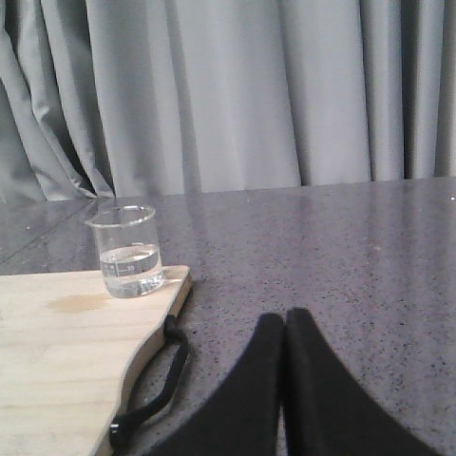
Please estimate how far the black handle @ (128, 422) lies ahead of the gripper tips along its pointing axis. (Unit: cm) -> 8.7 cm.
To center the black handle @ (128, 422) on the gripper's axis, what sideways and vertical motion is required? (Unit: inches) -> Left 3.2 in and down 4.2 in.
